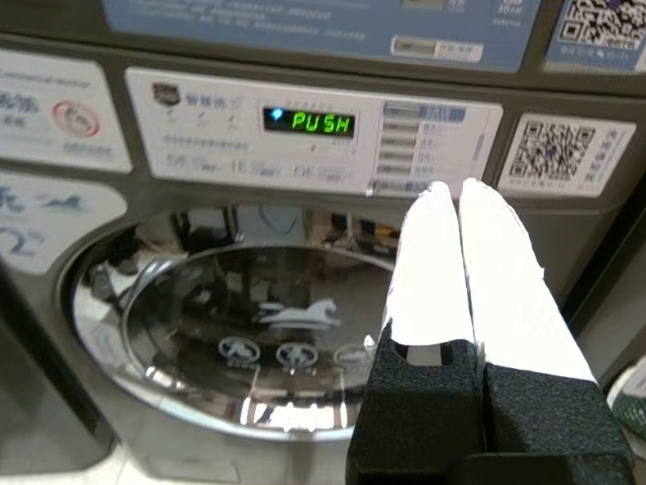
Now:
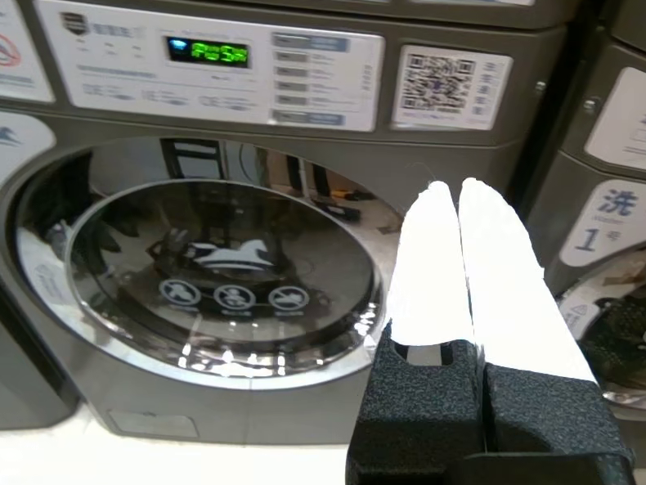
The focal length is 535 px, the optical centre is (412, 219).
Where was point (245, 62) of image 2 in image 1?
[348, 132]
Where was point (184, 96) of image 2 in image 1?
[276, 165]
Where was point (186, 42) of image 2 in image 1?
[286, 113]
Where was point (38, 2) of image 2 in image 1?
[129, 73]
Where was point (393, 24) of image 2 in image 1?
[516, 94]
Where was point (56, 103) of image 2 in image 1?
[134, 173]
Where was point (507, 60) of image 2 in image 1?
[631, 128]
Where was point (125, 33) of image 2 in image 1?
[221, 104]
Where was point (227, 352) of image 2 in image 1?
[282, 406]
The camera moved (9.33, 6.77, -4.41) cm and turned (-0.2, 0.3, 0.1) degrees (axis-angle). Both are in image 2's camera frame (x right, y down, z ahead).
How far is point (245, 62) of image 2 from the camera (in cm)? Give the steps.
Same point in image 1: (348, 132)
Lens distortion: small
Without the rotation = (348, 132) rotated by (0.2, -0.3, -0.1) degrees = (345, 130)
Shift in x = 345 - 245 = 100 px
Pixels from centre = 345 - 412 = -67 px
Depth = (focal length × move right - pixels from centre × move ahead) / shift = (535 × 9.33 - (-67) × (-4.41)) / 100 = (4991.55 - 295.47) / 100 = 4696.08 / 100 = 47.0 cm
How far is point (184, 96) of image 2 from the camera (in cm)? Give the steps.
Same point in image 1: (276, 165)
Lens distortion: small
Without the rotation = (276, 165) rotated by (0.2, -0.3, -0.1) degrees = (273, 163)
Shift in x = 273 - 184 = 89 px
Pixels from centre = 273 - 412 = -139 px
Depth = (focal length × move right - pixels from centre × move ahead) / shift = (535 × 9.33 - (-139) × (-4.41)) / 89 = (4991.55 - 612.99) / 89 = 4378.56 / 89 = 49.2 cm
